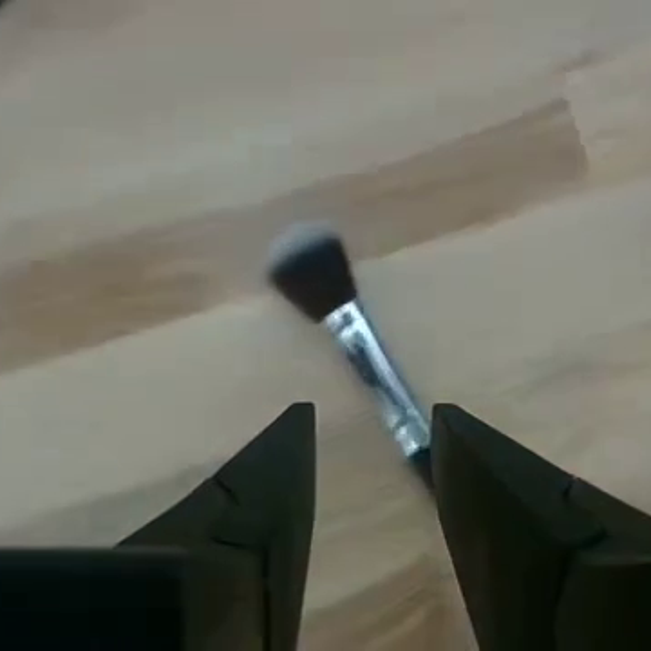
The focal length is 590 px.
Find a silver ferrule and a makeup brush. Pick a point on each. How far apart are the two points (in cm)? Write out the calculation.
Silver ferrule: pixel (349, 326), depth ≈ 17.6 cm
Makeup brush: pixel (310, 268), depth ≈ 17.5 cm
Offset in the image plane ≈ 2.1 cm
Depth offset = 17.6 - 17.5 = 0.1 cm
Straight-line distance = √(offset in the image plane² + depth offset²) = √(2.1² + 0.1²) = 2.1 cm
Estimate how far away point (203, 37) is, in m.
0.177
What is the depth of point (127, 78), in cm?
17.6
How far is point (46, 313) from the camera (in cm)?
17.4
